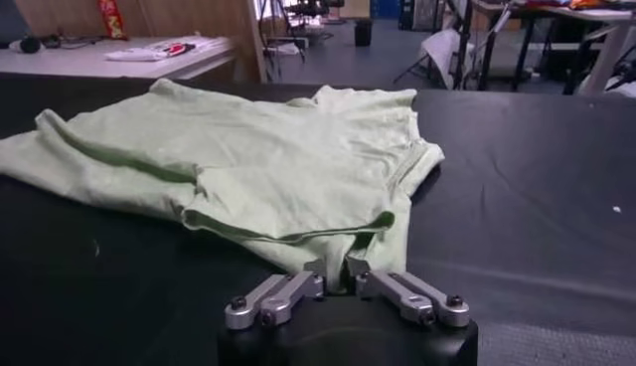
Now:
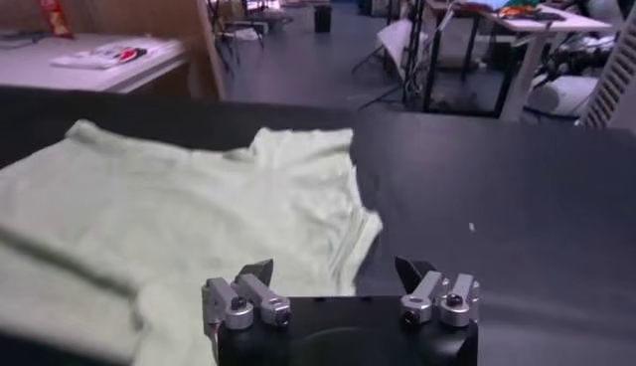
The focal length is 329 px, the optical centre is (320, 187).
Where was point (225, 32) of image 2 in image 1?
[267, 47]
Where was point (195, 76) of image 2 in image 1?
[241, 73]
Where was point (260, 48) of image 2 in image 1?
[301, 61]
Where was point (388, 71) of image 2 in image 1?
[432, 81]
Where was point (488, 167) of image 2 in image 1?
[611, 144]
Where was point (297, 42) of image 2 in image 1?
[338, 55]
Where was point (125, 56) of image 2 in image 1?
[174, 50]
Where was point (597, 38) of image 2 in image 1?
out of view
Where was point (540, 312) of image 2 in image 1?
out of view
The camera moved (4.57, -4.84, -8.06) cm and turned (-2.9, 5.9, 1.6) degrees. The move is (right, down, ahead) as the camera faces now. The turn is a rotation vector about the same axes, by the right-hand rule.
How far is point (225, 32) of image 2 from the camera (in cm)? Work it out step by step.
In image 1: (267, 47)
Lens distortion: small
Corrected for the turn = (267, 47) rotated by (2.9, -5.9, -1.6) degrees = (225, 25)
Shift in y = 25 - 32 = -7 px, too small to triangulate
Estimated depth ≈ 441.0 cm
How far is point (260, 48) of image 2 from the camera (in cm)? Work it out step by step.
In image 1: (301, 61)
Lens distortion: small
Corrected for the turn = (301, 61) rotated by (2.9, -5.9, -1.6) degrees = (262, 41)
Shift in y = 41 - 48 = -7 px, too small to triangulate
Estimated depth ≈ 419.2 cm
